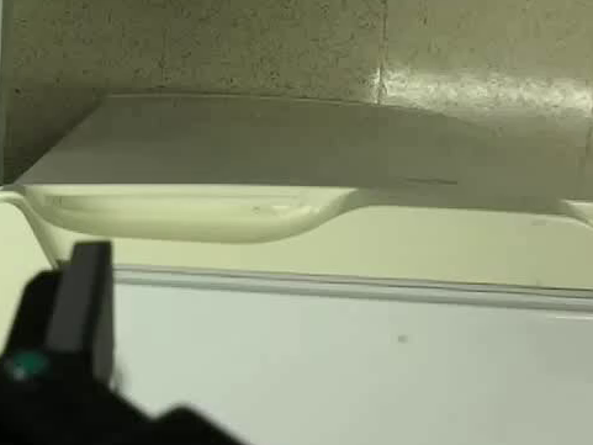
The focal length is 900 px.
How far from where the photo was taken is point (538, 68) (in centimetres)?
132.3

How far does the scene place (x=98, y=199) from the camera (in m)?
0.46

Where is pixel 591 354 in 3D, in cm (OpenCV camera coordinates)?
(14.6, 6.6, 47.8)

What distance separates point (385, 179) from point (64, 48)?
0.85 metres

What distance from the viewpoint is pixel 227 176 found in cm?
49.2

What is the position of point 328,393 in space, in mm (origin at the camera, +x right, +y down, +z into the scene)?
(15, 87, 469)

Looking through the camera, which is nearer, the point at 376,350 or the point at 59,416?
the point at 59,416

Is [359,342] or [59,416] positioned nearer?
[59,416]

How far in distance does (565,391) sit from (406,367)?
81mm

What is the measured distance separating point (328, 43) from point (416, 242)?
86.7 cm

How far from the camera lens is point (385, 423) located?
0.47 m

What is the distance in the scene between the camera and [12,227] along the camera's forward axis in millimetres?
428

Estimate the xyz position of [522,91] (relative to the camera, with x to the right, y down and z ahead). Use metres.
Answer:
(0.318, -0.188, 1.327)

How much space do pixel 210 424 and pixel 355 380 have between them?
379mm

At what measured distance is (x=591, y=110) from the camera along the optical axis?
134.2 cm

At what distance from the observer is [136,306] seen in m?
0.45

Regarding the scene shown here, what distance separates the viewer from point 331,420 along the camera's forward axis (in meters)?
0.47

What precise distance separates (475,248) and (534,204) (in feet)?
0.17

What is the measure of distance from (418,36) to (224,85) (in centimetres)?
28.2

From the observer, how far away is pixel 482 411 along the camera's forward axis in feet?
1.57
